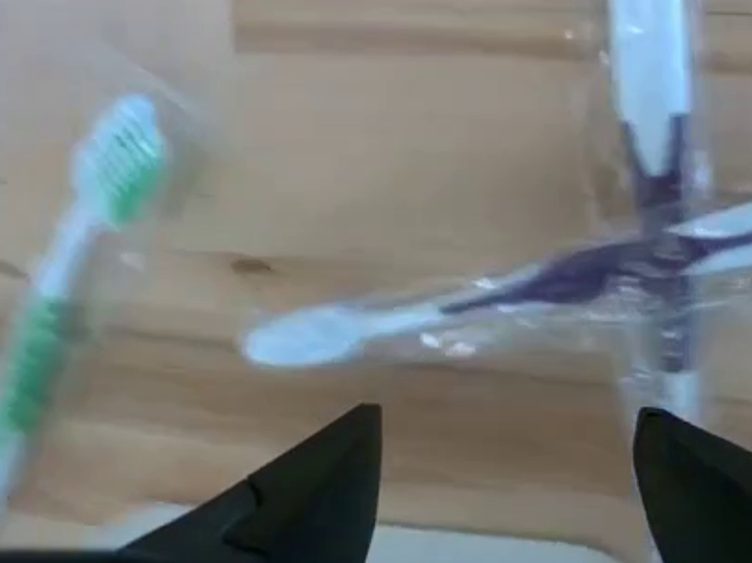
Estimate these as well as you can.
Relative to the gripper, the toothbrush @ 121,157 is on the left.
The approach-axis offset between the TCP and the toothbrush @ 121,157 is 5.1 cm.
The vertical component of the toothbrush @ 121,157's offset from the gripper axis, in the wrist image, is 4.4 cm up.
